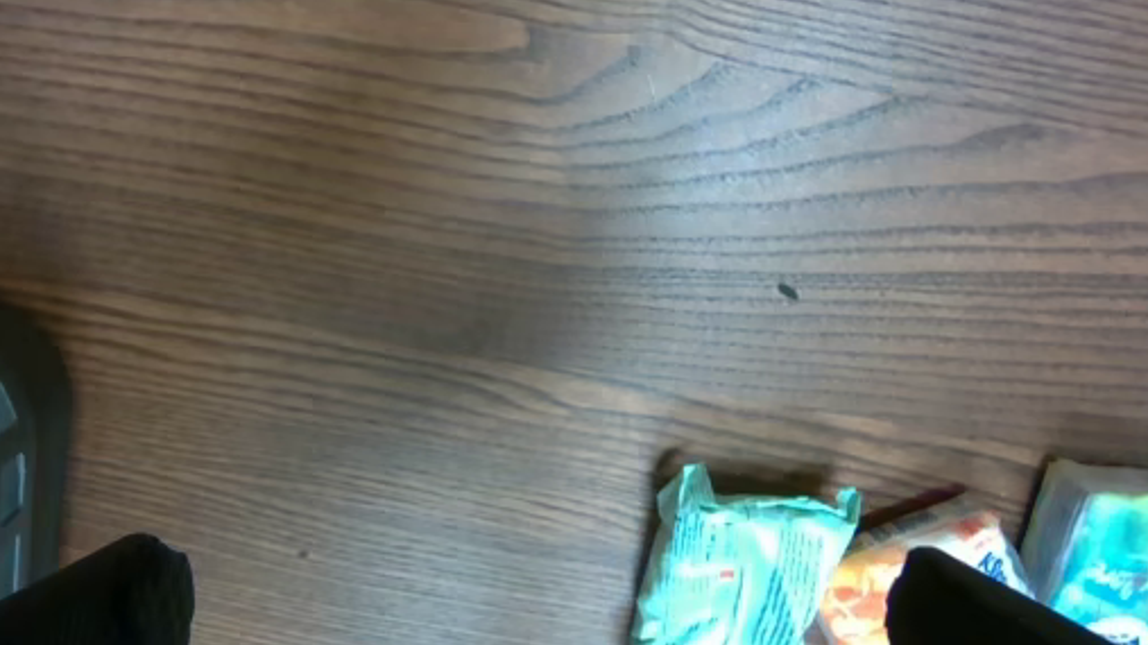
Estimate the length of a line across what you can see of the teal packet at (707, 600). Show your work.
Actual size ≈ 6.4 cm
Opposite edges: (642, 588), (811, 620)
Apparent size = √((811 - 642)² + (620 - 588)²) = 172 px
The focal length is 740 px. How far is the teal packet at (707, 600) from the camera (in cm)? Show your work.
Depth = focal length × actual size / apparent size = 740 × 6.4 / 172 = 27.5 cm
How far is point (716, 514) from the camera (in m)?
0.263
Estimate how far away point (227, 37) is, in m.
0.255
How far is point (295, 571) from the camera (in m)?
0.305
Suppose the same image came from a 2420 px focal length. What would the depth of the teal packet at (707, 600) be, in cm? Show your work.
Depth = focal length × actual size / apparent size = 2420 × 6.4 / 172 = 90.0 cm
